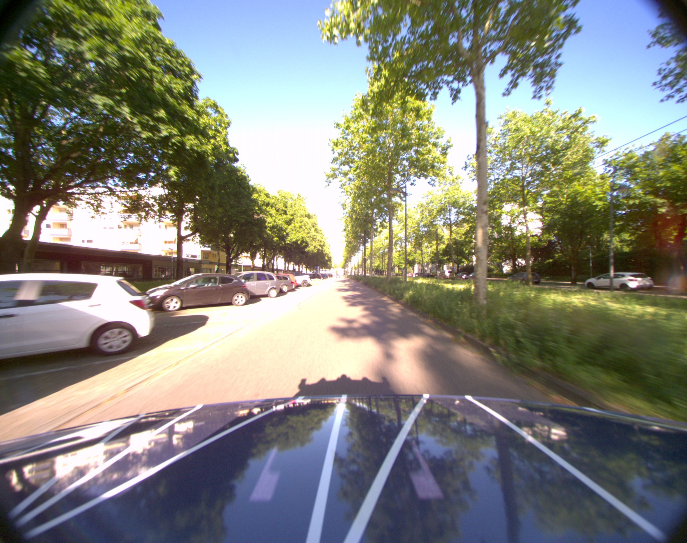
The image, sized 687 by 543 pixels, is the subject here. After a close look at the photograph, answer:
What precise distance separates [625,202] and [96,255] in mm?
45088

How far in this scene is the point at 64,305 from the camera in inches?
197

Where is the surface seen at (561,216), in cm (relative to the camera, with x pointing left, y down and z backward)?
(-2504, -666, -2788)

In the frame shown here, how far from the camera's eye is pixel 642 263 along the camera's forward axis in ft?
85.6

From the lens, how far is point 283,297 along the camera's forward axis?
1565cm

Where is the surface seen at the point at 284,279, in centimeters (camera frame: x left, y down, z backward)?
(474, 42, -1902)

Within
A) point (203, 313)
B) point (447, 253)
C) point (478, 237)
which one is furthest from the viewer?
point (447, 253)

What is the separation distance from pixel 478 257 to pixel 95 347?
838 cm

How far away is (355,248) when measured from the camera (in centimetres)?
6888

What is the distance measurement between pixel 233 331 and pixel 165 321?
281 centimetres

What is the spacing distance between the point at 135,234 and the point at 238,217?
44604 mm

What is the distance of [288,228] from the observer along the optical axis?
36375 mm

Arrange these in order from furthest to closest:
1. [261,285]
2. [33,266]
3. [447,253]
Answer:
[447,253] → [33,266] → [261,285]

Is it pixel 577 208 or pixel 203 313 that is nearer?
pixel 203 313

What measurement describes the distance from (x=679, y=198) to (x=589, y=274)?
19.7m

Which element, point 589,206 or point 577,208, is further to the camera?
point 577,208

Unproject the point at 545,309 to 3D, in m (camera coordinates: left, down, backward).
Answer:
(-5.54, 0.98, -6.66)

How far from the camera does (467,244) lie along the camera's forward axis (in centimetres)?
4600

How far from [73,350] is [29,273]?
61.0ft

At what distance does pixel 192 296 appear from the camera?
9.60m

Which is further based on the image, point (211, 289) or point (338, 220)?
point (338, 220)

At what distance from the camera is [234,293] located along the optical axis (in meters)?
10.7

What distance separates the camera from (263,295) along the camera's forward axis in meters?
14.3
